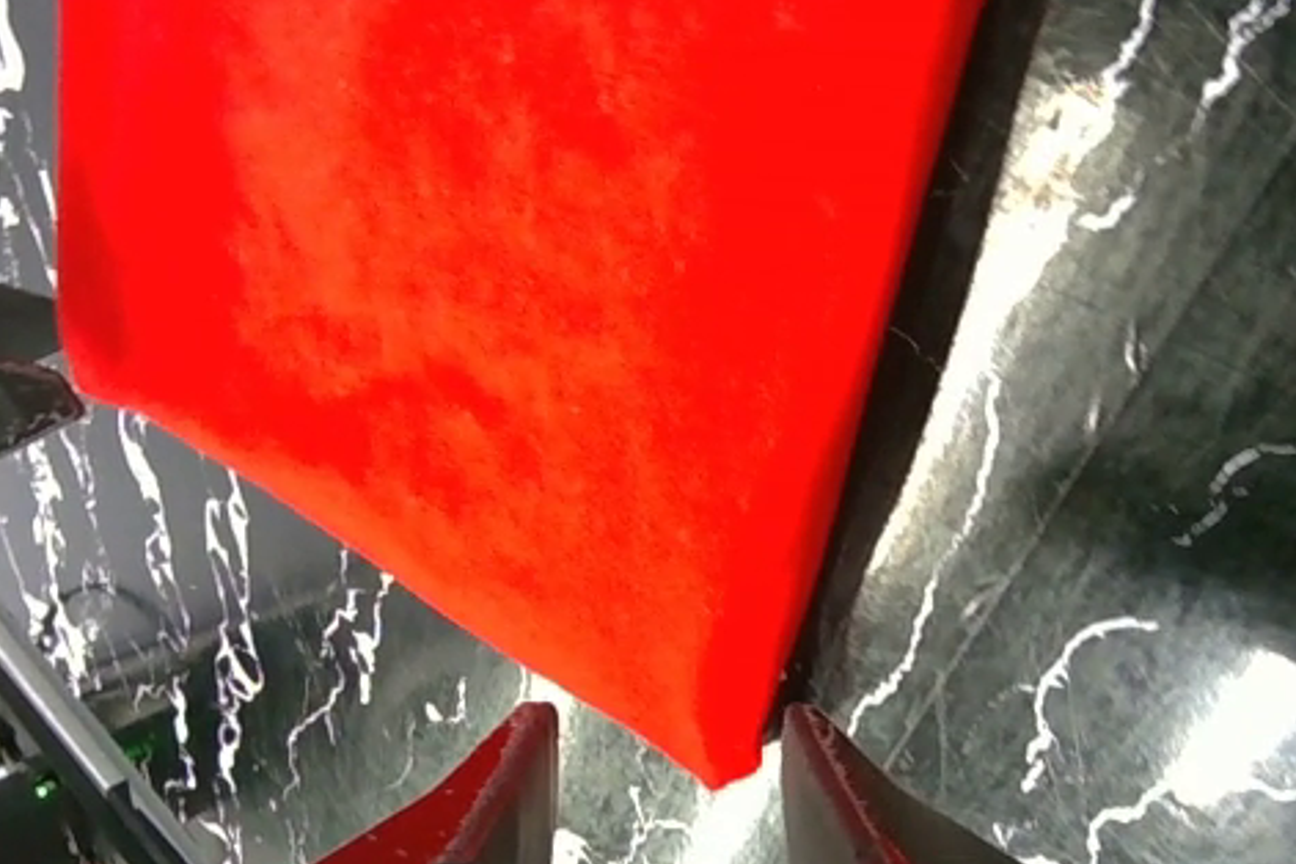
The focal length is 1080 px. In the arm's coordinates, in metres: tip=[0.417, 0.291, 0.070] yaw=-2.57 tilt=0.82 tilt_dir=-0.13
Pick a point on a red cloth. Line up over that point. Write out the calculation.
Red cloth: at (488, 224)
Where the gripper would land: (880, 592)
Error right in the picture ≈ -0.078 m
Error up in the picture ≈ 0.061 m
Picture right, in the arm's axes = (cos(yaw), sin(yaw)) = (cos(-2.57), sin(-2.57)) = (-0.841, -0.541)
Picture up, in the arm's axes = (-sin(yaw), cos(yaw)) = (0.541, -0.841)
Move = error right × picture right + error up × picture up = -0.078 × (-0.841, -0.541) + 0.061 × (0.541, -0.841) = (0.099, -0.009) m
Goal = tip + move = (0.417, 0.291) + (0.099, -0.009) = (0.516, 0.282) m
Distance to move = √(0.099² + (-0.009)²) = 0.099 m
Lined up already (within 0.02 m)? 0.099 ≥ 0.02, so no
